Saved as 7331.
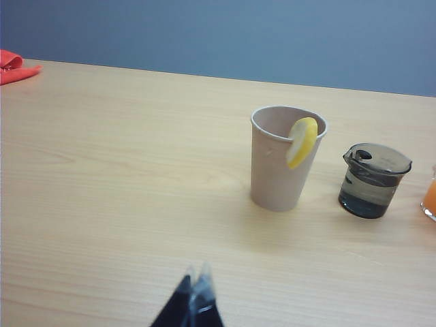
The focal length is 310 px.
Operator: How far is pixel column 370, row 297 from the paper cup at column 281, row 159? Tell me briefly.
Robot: approx 5.2 inches
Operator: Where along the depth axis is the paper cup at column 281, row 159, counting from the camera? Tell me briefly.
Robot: 10.9 inches from the camera.
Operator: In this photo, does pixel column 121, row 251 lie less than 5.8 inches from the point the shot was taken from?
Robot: No
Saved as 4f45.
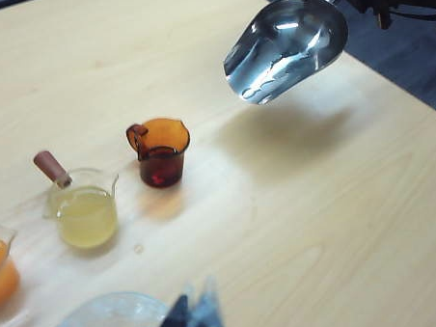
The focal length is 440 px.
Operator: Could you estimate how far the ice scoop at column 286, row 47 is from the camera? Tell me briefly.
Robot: It's roughly 20.6 inches from the lens.
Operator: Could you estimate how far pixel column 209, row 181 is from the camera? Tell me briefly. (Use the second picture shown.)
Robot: It's 20.4 inches away.
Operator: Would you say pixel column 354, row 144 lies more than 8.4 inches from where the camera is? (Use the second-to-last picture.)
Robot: Yes
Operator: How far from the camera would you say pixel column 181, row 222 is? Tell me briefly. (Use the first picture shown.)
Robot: Approximately 11.9 inches.
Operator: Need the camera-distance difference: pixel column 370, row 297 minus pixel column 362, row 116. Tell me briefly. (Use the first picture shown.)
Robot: -12.2 inches, approximately.
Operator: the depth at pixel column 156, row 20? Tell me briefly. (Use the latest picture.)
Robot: It's roughly 27.8 inches from the lens.
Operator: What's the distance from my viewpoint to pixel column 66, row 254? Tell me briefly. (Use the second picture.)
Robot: 17.5 inches or so.
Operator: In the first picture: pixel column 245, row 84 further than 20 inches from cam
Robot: Yes
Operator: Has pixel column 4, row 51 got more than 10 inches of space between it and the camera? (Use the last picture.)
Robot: Yes
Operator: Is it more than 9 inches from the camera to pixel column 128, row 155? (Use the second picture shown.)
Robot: Yes
